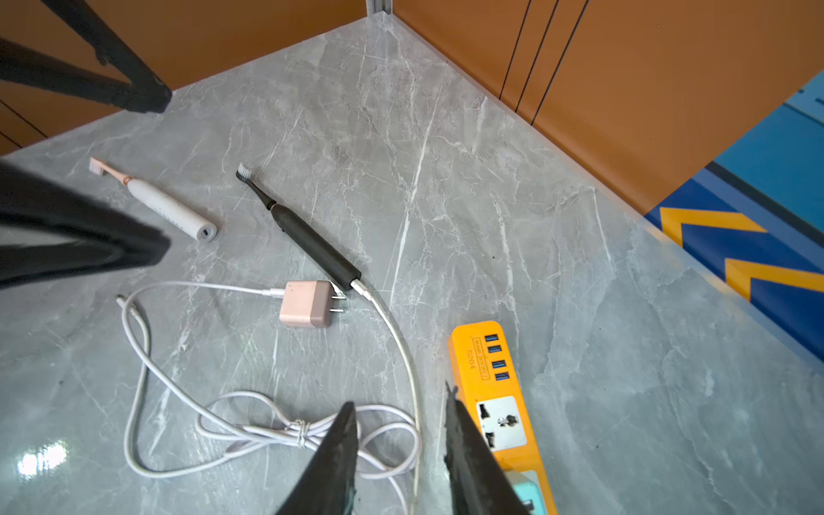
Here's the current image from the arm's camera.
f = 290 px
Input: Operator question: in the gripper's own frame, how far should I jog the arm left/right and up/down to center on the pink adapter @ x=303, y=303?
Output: left: 10.1 centimeters, down: 8.3 centimeters
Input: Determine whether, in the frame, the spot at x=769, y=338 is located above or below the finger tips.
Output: above
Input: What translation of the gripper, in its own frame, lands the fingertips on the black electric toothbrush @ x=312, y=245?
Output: left: 10.4 centimeters, down: 5.0 centimeters, forward: 22.7 centimeters
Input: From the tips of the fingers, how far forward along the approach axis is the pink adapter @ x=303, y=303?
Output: 17.1 centimeters
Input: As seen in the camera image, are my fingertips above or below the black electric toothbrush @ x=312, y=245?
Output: below
